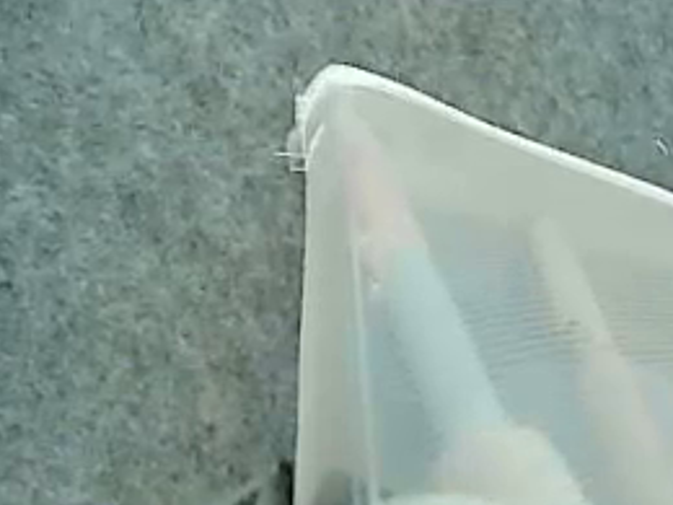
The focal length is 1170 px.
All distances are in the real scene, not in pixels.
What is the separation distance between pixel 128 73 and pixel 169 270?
45 mm

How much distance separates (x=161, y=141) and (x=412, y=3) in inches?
3.36

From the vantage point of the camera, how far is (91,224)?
25.3 centimetres

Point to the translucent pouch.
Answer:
(632,374)

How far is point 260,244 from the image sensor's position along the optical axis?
26.6cm

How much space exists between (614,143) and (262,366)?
0.140 metres

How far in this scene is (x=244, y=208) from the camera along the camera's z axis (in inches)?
10.51

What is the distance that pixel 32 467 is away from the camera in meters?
0.236

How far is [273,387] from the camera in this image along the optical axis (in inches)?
10.19

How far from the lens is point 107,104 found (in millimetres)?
262

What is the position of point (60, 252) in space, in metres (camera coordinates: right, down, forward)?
(-0.057, 0.000, 0.249)

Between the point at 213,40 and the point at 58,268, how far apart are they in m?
0.066

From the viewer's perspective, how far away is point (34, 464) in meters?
0.237

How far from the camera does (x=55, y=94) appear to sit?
0.259 meters

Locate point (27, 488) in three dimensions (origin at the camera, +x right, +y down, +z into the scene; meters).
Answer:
(-0.062, 0.047, 0.235)
